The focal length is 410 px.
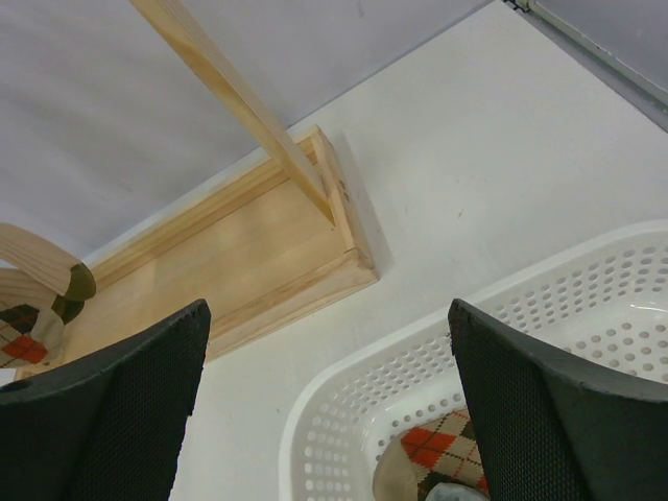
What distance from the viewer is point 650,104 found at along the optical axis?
42.0 centimetres

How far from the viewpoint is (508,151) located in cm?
44.9

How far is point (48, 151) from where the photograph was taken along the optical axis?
25.02 inches

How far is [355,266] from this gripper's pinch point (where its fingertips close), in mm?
268

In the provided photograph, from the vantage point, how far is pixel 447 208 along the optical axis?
45.1 cm

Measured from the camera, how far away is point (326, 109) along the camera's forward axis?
2.118ft

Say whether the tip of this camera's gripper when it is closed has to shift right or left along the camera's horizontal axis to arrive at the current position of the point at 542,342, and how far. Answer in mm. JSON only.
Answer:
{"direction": "right", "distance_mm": 55}

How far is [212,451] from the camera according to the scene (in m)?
0.443

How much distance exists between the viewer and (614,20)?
1.509 ft

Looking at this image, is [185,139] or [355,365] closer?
[355,365]

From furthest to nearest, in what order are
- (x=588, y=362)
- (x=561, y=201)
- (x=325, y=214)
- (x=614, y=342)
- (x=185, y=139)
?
(x=185, y=139) → (x=325, y=214) → (x=561, y=201) → (x=614, y=342) → (x=588, y=362)

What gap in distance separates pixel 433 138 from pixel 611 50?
9.10 inches

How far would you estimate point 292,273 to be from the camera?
505 mm

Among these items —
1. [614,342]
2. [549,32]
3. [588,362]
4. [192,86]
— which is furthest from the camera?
[192,86]

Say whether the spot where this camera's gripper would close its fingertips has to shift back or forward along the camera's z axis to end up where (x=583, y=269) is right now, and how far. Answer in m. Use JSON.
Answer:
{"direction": "forward", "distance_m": 0.138}

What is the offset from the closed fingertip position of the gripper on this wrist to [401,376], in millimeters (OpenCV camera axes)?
(60, 85, 195)

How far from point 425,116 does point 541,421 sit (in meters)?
0.505

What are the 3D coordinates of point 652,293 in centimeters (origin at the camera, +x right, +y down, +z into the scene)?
(24.5, 3.2, 30.7)

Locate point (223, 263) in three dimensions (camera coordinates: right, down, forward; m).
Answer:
(-0.153, 0.017, 0.576)

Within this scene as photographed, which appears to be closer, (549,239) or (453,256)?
(549,239)

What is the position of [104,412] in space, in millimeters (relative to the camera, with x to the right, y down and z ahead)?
(-45, 32, 80)

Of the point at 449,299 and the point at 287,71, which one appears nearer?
the point at 449,299

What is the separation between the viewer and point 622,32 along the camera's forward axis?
0.455 m

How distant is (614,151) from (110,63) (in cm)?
62.8

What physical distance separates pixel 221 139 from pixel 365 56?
0.270 meters

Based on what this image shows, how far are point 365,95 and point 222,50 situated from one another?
0.714ft

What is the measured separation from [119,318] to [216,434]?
28.8 centimetres
